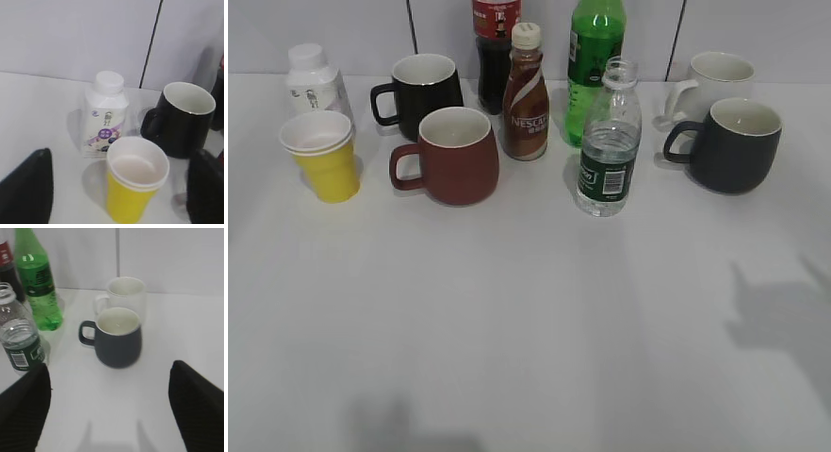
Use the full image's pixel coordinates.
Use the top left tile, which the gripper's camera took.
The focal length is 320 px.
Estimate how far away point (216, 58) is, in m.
0.62
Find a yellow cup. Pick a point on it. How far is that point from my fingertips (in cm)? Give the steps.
Where the fingertips would meet: pixel (118, 170), depth ≈ 12.0 cm
Yellow cup: pixel (135, 186), depth ≈ 33.5 cm
Ahead = object depth − fingertip depth = 33.5 − 12.0 = 21.5 cm
Right of the fingertips ≈ 2.2 cm
Down from the fingertips ≈ 7.3 cm
Straight-line distance = √(ahead² + right² + down²) = √(21.5² + 2.2² + 7.3²) = 22.8 cm
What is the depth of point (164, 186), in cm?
44.5
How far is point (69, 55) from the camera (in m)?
0.61
